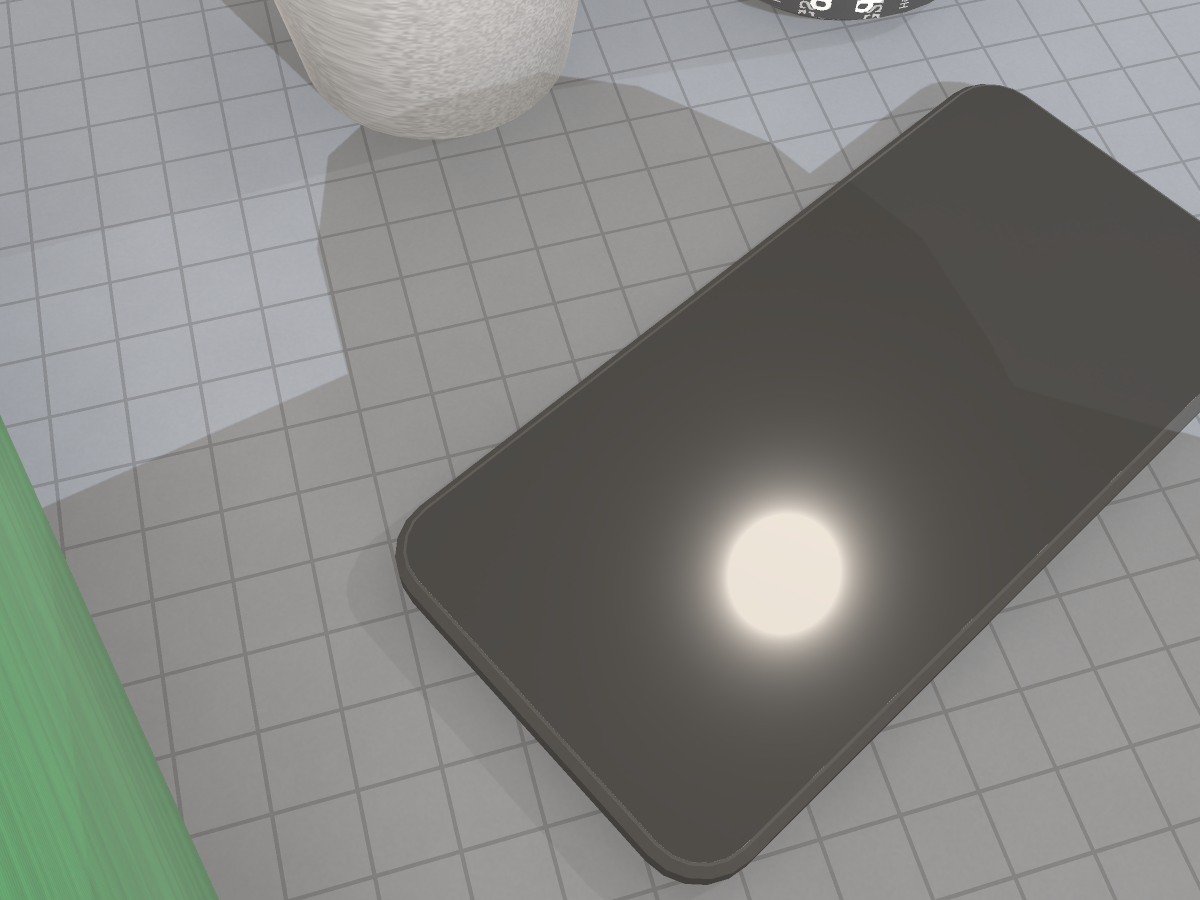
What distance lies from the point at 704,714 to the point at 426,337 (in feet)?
0.29

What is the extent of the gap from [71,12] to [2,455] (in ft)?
0.38

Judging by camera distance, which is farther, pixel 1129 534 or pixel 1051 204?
pixel 1051 204

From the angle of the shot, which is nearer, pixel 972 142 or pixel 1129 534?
pixel 1129 534

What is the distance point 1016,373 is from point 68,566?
0.17 meters

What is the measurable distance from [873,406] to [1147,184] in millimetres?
76

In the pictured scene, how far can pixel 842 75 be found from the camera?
267 millimetres

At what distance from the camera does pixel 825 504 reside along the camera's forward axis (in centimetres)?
21.1

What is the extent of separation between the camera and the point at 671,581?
8.03 inches

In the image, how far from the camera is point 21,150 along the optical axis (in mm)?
253

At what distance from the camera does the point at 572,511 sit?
20.9 centimetres

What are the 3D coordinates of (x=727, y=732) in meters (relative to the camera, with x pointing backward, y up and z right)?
(-0.193, -0.043, 0.019)

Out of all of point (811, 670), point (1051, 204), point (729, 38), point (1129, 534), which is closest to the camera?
point (811, 670)

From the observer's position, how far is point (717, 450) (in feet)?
0.71

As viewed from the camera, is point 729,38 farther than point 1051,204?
Yes

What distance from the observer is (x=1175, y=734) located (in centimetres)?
20.2

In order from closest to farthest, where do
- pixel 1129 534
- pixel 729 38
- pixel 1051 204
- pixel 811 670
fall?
pixel 811 670 → pixel 1129 534 → pixel 1051 204 → pixel 729 38

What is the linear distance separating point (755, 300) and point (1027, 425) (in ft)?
0.17

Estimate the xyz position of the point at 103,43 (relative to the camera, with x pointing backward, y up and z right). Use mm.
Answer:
(-267, 85, -104)

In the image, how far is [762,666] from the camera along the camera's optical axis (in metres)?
0.20

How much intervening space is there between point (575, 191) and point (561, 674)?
4.00 inches

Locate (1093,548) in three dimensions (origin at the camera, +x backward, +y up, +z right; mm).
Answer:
(-217, -17, 84)

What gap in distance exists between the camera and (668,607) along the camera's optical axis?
0.20 metres
